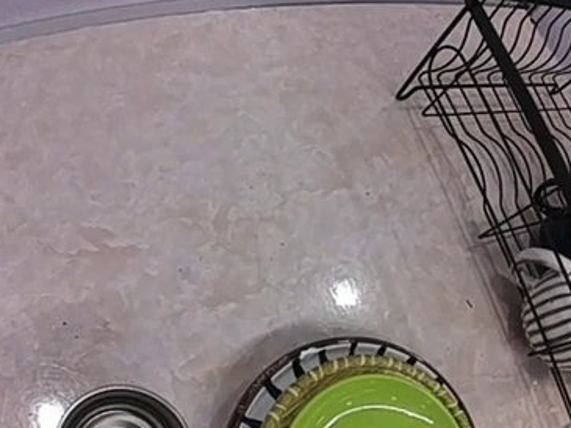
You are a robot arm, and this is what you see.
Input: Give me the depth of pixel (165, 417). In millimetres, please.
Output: about 284 mm
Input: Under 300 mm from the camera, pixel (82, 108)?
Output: nope
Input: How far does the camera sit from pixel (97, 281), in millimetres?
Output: about 379 mm
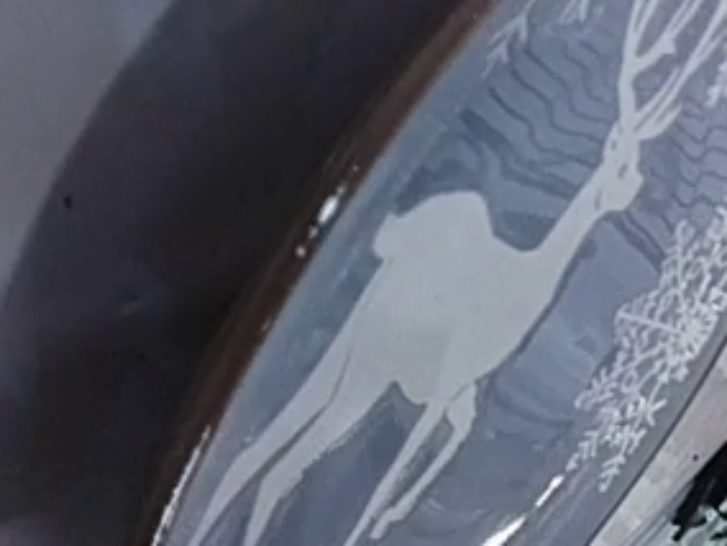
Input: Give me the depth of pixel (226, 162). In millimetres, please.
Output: about 99 mm
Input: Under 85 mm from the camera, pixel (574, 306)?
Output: nope
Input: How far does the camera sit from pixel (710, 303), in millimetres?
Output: about 223 mm
